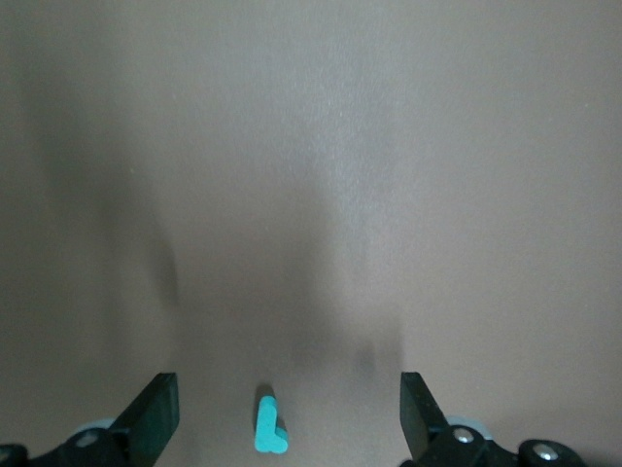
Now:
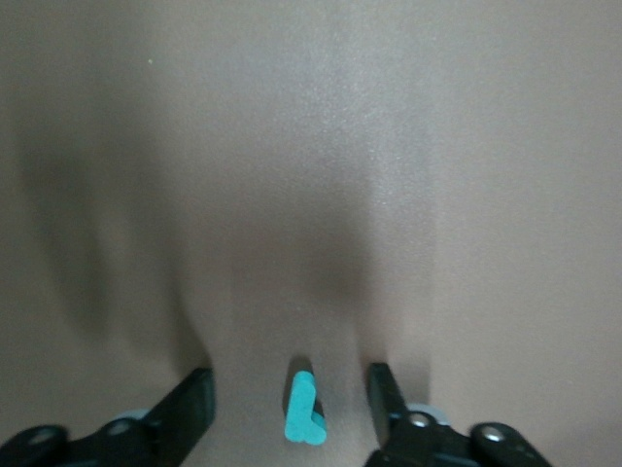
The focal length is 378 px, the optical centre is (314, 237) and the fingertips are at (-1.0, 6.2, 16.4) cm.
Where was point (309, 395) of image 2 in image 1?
[271, 416]
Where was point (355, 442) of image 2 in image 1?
[313, 449]
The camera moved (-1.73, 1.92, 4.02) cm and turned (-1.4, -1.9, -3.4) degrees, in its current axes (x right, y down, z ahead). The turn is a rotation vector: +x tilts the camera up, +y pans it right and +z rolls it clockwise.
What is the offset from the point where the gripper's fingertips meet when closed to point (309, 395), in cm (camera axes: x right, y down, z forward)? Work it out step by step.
Same point in image 1: (271, 416)
Lens distortion: small
Without the rotation = (271, 416) rotated by (1.4, 1.9, 3.4) degrees = (274, 402)
Disparity in x = 274 − 309 = -35 px
Pixels from centre = 274 − 314 = -40 px
Depth = (focal length × move right − pixels from centre × move ahead) ÷ disparity = (378 × (-1.73) − (-40) × 4.02) ÷ (-35) = (-653.94 − (-160.8)) ÷ (-35) = -493.14 ÷ (-35) = 14.1 cm
Right of the camera = (x − centre x) × depth ÷ focal length = (309 − 314) × 14.1 ÷ 378 = -0.2 cm
Down from the camera = (y − centre y) × depth ÷ focal length = (395 − 237) × 14.1 ÷ 378 = 5.9 cm
From the fingertips = (right, down, depth) − fingertips = (-0.2, 5.9, 14.1) − (-1.0, 6.2, 16.4) = (0.8, -0.3, -2.3) cm
Between the fingers? yes
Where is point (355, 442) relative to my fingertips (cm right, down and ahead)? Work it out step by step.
Same point in image 1: (313, 449)
Lens distortion: small
Without the rotation = (313, 449) rotated by (1.4, 1.9, 3.4) degrees = (313, 437)
Disparity in x = 313 − 355 = -42 px
Pixels from centre = 313 − 314 = -1 px
Depth = (focal length × move right − pixels from centre × move ahead) ÷ disparity = (378 × (-1.73) − (-1) × 4.02) ÷ (-42) = (-653.94 − (-4.02)) ÷ (-42) = -649.92 ÷ (-42) = 15.5 cm
Right of the camera = (x − centre x) × depth ÷ focal length = (355 − 314) × 15.5 ÷ 378 = 1.7 cm
Down from the camera = (y − centre y) × depth ÷ focal length = (442 − 237) × 15.5 ÷ 378 = 8.4 cm
From the fingertips = (right, down, depth) − fingertips = (1.7, 8.4, 15.5) − (-1.0, 6.2, 16.4) = (2.7, 2.2, -0.9) cm
Between the fingers? no
